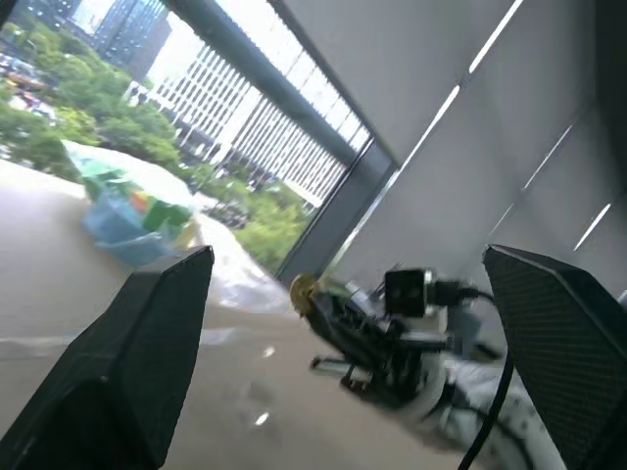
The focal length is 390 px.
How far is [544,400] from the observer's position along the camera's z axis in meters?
0.08

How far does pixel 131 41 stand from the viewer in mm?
920

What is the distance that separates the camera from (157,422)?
2.60 inches

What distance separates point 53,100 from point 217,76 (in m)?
0.41

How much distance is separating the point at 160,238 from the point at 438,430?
0.38m

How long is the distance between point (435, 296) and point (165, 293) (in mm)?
287

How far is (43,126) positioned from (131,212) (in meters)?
0.60

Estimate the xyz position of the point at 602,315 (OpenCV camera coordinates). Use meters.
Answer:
(0.047, 0.013, 0.062)

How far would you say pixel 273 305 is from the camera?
27.48 inches

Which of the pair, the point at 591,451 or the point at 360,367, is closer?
the point at 591,451

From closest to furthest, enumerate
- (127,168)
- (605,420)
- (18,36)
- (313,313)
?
(605,420), (313,313), (127,168), (18,36)

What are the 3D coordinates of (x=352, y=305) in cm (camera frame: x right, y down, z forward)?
(2.9, 5.3, 29.6)

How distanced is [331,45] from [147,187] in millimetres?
818

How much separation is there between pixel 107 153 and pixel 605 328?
24.75 inches

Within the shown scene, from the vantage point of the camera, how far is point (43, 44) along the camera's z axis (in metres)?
0.84

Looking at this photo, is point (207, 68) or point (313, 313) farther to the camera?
point (207, 68)

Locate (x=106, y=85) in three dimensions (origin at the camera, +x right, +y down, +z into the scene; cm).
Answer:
(-50.8, -36.9, 93.6)

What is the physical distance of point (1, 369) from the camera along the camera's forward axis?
25.3 centimetres

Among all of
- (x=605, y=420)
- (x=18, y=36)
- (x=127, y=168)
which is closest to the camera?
(x=605, y=420)

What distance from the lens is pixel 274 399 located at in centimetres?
42.6

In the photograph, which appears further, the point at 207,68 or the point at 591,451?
the point at 207,68

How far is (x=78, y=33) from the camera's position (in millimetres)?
863

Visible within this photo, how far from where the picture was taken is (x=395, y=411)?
310 millimetres
